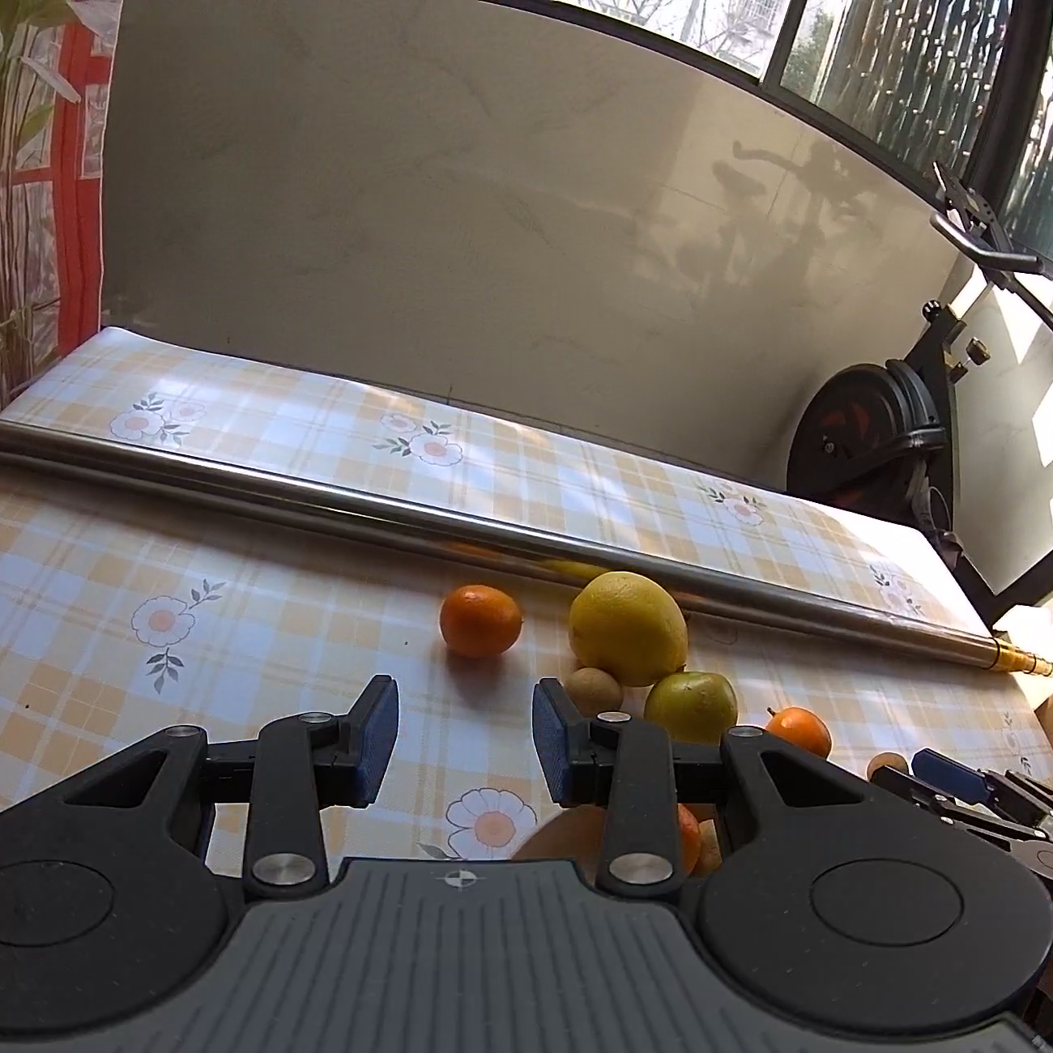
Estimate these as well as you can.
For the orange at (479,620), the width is 40 mm.
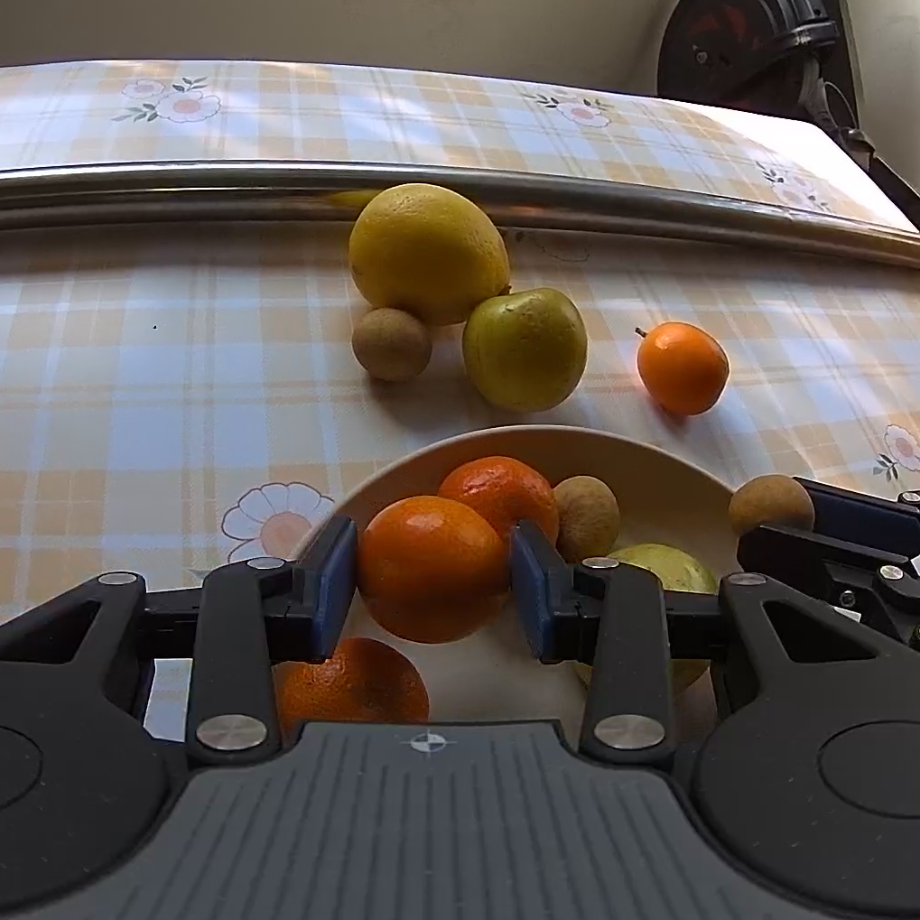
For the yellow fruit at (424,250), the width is 63 mm.
